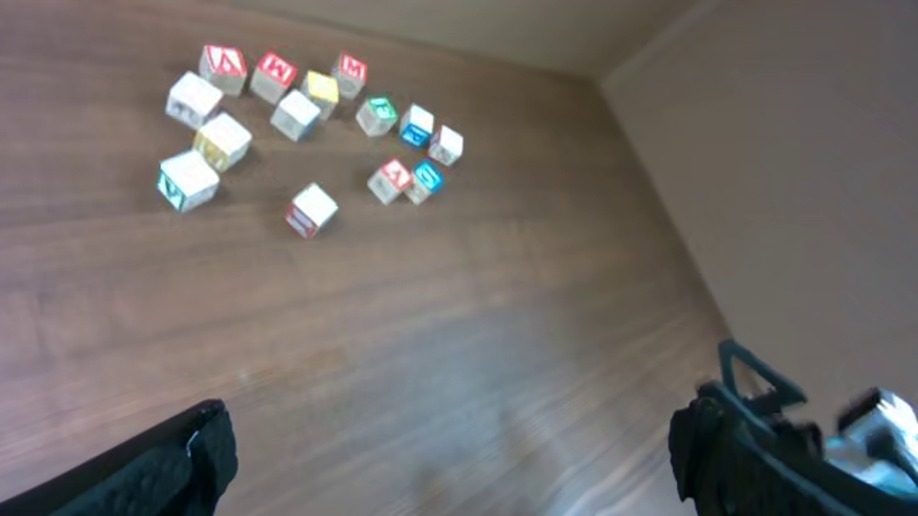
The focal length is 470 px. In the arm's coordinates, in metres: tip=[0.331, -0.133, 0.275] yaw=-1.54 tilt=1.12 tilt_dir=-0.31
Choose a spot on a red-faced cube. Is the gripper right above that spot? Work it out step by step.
Red-faced cube: pixel (276, 72)
Where the gripper would land: (203, 502)
Offset right in the image ≈ -0.041 m (measured in the arm's xy plane; from this camera angle, the point appears right of the landing spot)
Offset up in the image ≈ 0.365 m
Image right, in the arm's axes = (cos(yaw), sin(yaw)) = (cos(-1.54), sin(-1.54)) = (0.031, -1.000)
Image up, in the arm's axes = (-sin(yaw), cos(yaw)) = (1.000, 0.031)
Move = offset right × image right + offset up × image up = -0.041 × (0.031, -1.000) + 0.365 × (1.000, 0.031) = (0.364, 0.052) m
New position = tip + move = (0.331, -0.133) + (0.364, 0.052) = (0.695, -0.081) m
Length of the move = √(0.364² + 0.052²) = 0.368 m
Lined up (within 0.02 m)? 0.368 ≥ 0.02, so no
